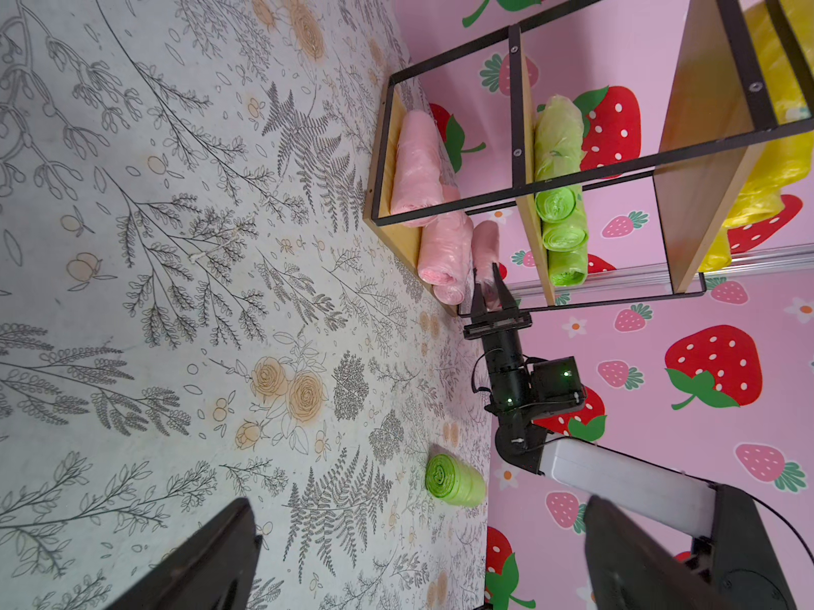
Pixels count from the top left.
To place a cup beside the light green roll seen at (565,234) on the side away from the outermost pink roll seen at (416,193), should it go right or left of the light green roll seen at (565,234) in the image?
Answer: right
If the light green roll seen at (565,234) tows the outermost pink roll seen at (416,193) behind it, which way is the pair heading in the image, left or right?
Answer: right
